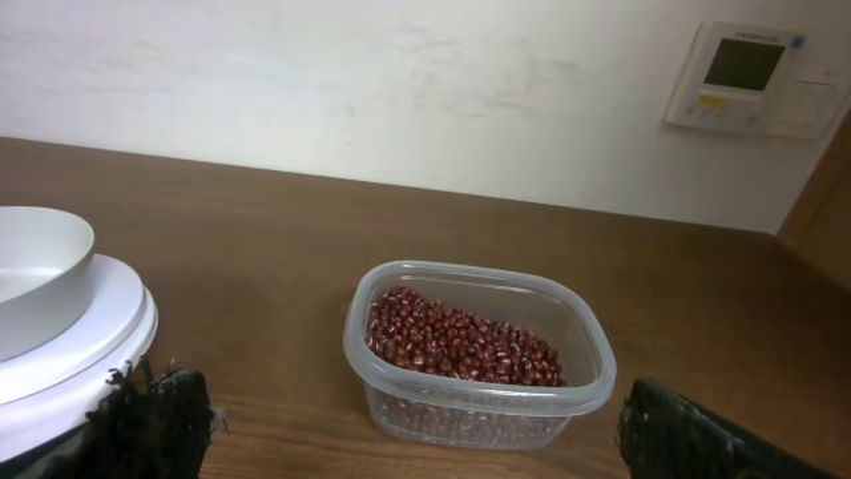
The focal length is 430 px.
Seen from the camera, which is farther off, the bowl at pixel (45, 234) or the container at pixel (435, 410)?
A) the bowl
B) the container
A)
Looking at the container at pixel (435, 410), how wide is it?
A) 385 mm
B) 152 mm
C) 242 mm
B)
